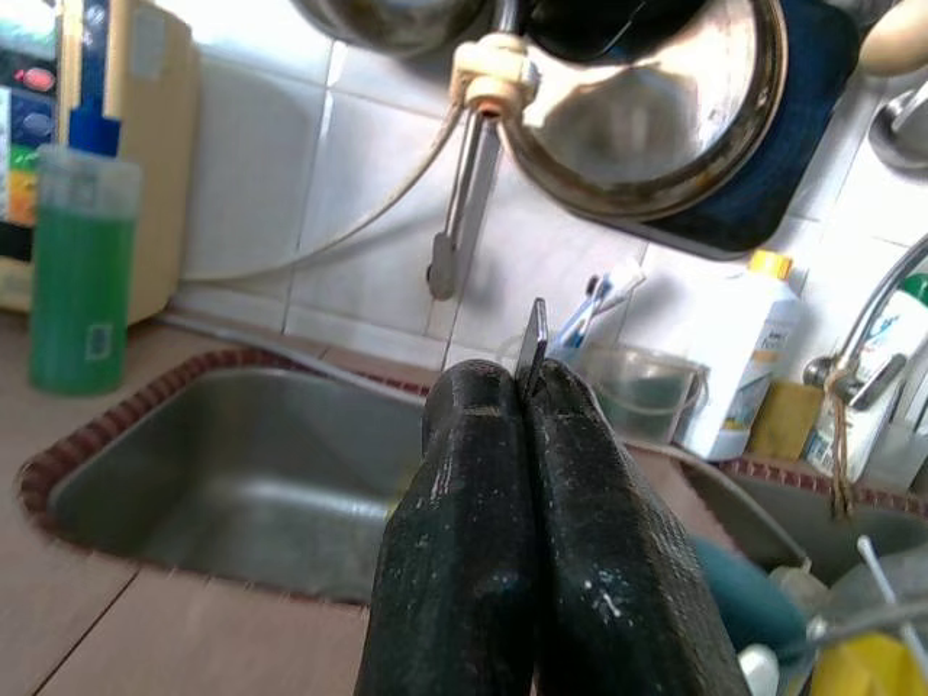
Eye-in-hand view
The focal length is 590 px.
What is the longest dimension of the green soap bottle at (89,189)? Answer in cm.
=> 19.4 cm, roughly.
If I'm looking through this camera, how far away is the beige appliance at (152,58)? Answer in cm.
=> About 46.8 cm.
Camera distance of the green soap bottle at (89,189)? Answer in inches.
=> Estimated at 15.2 in.
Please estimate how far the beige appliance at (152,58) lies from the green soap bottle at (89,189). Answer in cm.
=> Around 15.0 cm.
